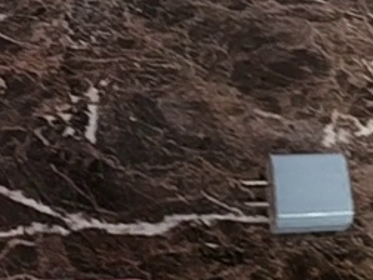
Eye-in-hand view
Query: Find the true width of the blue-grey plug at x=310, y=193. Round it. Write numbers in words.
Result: Two inches.
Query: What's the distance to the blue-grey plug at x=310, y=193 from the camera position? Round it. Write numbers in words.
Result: Ten inches.
